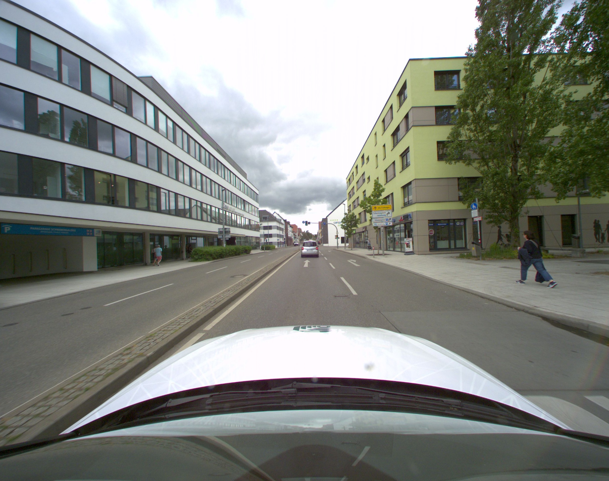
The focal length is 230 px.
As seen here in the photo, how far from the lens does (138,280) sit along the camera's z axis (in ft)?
37.1

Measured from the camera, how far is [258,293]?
6.65 meters

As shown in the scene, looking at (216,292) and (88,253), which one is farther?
(88,253)

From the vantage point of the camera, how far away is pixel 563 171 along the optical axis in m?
8.20

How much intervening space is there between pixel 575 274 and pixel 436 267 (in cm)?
470

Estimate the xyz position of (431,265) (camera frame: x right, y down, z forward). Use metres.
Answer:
(6.94, 1.45, 12.91)

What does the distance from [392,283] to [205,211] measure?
1094 inches

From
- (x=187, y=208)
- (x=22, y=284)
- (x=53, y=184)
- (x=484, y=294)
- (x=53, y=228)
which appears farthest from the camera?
(x=187, y=208)

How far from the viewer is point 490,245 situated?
59.8 feet

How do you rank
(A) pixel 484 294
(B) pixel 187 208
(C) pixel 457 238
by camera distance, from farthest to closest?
(B) pixel 187 208 → (C) pixel 457 238 → (A) pixel 484 294

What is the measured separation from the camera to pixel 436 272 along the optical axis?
33.2 feet

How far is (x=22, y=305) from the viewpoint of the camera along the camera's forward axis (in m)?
6.84

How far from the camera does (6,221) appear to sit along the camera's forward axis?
34.3 ft

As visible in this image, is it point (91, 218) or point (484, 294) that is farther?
point (91, 218)

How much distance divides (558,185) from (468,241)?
11.3m

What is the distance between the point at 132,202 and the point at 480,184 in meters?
25.9

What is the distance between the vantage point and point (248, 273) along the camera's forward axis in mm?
11162

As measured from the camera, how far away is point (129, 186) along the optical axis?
18128 mm

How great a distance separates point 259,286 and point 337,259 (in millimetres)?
12069

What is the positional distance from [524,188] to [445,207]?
20.1 ft

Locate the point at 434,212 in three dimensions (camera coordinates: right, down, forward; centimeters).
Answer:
(1006, -210, 1828)

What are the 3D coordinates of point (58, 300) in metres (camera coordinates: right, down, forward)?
(-8.09, 1.94, 7.37)

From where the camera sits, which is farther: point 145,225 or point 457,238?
point 457,238
